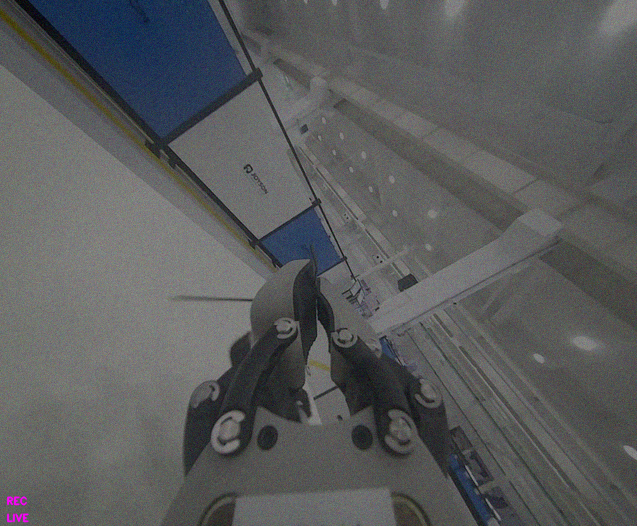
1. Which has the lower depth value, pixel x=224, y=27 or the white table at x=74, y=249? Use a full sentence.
In the depth comparison of pixel x=224, y=27 and the white table at x=74, y=249, the closer one is the white table at x=74, y=249.
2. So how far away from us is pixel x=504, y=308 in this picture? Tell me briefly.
The image puts pixel x=504, y=308 at a depth of 14.4 ft.
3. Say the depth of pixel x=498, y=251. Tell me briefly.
Along the camera's viewing axis, pixel x=498, y=251 is 11.4 ft out.
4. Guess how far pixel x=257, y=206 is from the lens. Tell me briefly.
The range from the camera to pixel x=257, y=206 is 8.0 ft.
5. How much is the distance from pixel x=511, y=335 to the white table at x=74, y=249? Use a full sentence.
The straight-line distance between pixel x=511, y=335 and the white table at x=74, y=249 is 19.9 ft.
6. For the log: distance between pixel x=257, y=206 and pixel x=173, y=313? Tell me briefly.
The Euclidean distance from pixel x=257, y=206 to pixel x=173, y=313 measures 7.6 ft.
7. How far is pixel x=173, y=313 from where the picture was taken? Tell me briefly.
The z-distance from the camera to pixel x=173, y=313 is 1.1 ft.
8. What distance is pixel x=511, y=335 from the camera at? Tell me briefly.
The camera is separated from pixel x=511, y=335 by 14.6 ft.
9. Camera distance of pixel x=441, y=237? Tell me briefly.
The camera is separated from pixel x=441, y=237 by 16.4 ft.
